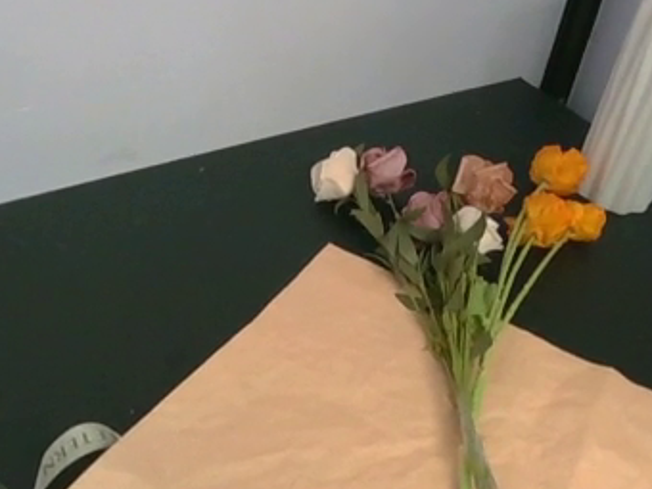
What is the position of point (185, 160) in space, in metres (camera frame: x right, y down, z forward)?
(-0.130, -0.078, 0.712)

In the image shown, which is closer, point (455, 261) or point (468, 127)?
point (455, 261)

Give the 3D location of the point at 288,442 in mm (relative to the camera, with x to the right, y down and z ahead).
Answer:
(-24, 126, 476)

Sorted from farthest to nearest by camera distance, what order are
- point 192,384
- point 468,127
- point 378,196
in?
point 468,127 → point 378,196 → point 192,384

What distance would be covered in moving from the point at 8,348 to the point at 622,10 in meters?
0.74

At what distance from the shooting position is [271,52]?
2.304 ft

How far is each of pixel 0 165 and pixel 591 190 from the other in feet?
1.74

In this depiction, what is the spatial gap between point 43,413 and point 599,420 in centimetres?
37.2

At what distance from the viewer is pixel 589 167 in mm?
715

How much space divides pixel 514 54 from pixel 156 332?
22.63 inches

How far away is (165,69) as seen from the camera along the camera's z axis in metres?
0.65

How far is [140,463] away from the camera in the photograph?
44.7 cm

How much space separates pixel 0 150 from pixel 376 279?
31.7cm

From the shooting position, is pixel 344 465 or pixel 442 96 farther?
pixel 442 96

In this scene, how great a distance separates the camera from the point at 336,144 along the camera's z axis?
0.76m

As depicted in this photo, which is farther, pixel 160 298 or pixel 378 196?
pixel 378 196

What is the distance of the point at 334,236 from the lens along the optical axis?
25.51 inches

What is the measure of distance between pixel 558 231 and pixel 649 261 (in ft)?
0.31

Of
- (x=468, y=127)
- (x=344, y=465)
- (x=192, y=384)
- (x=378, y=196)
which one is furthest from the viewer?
(x=468, y=127)

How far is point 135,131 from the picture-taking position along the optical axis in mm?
669

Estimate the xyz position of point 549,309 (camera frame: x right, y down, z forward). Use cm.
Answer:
(18.2, 5.3, 60.2)

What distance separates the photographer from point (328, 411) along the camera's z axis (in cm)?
49.9

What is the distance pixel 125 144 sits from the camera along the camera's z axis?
2.209 feet
